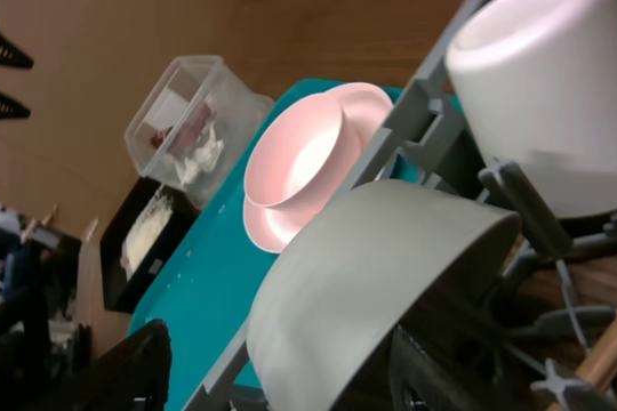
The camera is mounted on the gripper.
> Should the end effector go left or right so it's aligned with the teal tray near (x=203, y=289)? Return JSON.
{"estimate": "left"}
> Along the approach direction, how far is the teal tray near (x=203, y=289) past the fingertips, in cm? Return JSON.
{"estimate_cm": 27.4}
